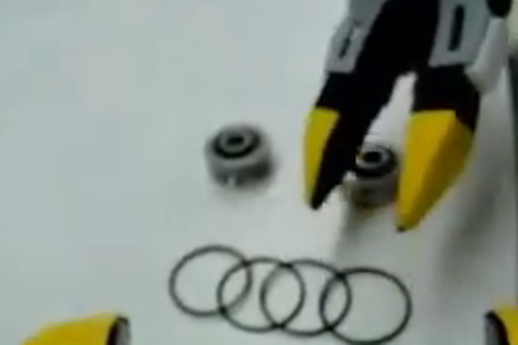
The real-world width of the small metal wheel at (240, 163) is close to 4 centimeters.
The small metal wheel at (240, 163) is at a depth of 26 centimeters.
